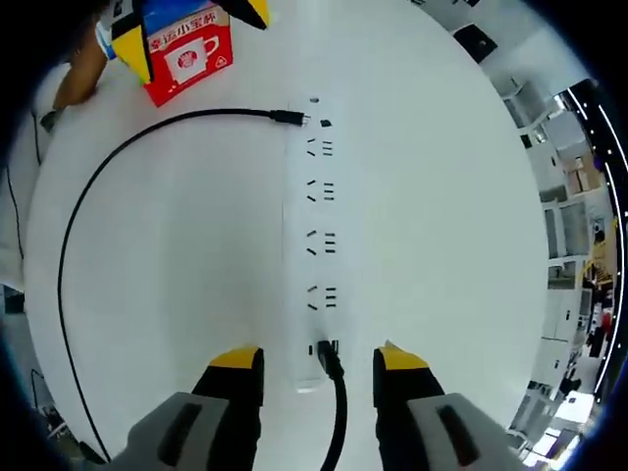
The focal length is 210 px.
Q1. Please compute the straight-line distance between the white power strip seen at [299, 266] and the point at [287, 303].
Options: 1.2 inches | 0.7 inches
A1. 1.2 inches

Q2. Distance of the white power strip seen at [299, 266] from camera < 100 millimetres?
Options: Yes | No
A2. No

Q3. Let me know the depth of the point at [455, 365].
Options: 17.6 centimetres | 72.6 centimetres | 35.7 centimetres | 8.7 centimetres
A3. 17.6 centimetres

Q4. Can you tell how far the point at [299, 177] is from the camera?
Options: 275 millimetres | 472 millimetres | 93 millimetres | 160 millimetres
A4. 160 millimetres

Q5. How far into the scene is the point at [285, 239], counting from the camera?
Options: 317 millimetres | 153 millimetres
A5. 153 millimetres

